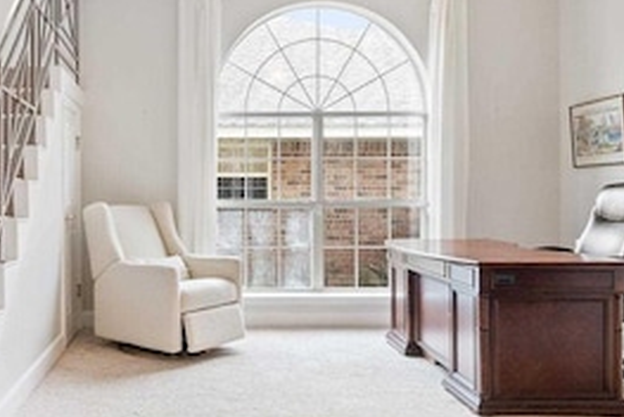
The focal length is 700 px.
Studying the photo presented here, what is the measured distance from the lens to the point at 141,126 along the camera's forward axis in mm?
5367

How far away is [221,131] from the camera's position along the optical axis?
569 centimetres

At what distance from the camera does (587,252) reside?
4.49 m

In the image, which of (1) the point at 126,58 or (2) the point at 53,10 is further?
(1) the point at 126,58

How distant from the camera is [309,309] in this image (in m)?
5.58

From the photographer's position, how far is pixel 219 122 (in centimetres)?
565

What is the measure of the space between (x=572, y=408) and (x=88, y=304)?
10.7 feet

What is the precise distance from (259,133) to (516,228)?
2.17 metres

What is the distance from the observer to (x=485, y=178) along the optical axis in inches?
232

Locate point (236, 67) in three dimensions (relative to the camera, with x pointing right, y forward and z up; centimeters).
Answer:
(-65, 568, 116)

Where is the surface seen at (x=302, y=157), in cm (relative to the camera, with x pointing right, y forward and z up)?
(-11, 583, 42)

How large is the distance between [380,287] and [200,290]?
1.90 m

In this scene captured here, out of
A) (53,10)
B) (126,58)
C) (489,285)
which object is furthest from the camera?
(126,58)

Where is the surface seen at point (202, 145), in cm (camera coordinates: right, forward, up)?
(-87, 533, 49)

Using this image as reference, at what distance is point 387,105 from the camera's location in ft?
19.5

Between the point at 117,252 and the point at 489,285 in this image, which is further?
the point at 117,252

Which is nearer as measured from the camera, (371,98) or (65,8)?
(65,8)

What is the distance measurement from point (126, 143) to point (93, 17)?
103cm

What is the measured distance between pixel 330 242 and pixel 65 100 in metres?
2.46

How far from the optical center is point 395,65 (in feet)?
19.5

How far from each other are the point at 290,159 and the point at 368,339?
5.24 feet

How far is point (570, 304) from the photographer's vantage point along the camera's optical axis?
11.8 feet

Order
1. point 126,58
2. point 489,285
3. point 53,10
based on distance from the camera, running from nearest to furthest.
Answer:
point 489,285
point 53,10
point 126,58
